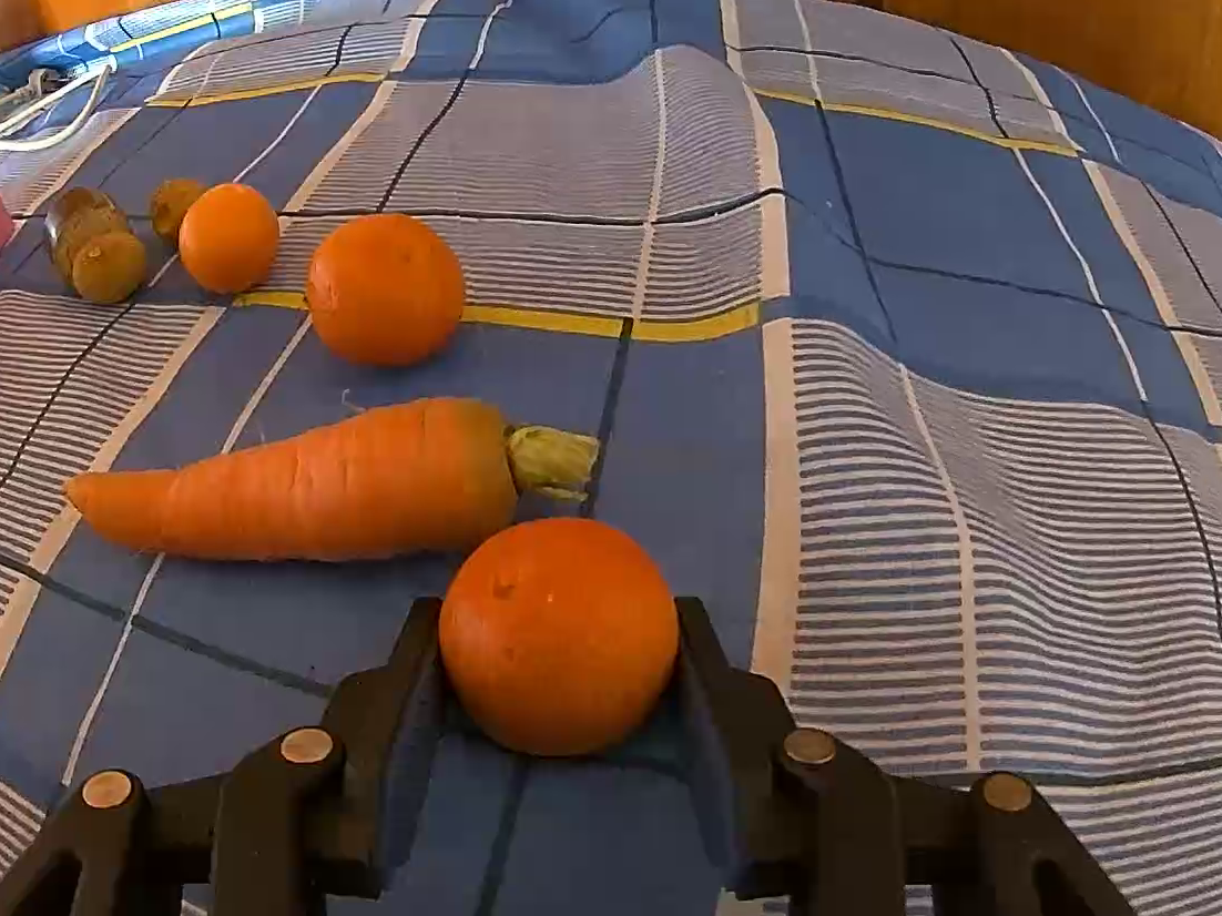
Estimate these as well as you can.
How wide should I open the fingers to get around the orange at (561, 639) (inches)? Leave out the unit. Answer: 1.5
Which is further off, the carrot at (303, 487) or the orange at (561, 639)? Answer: carrot
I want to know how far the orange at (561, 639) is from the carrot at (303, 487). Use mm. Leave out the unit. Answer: 62
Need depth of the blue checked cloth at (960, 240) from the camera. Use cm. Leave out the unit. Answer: 19.8
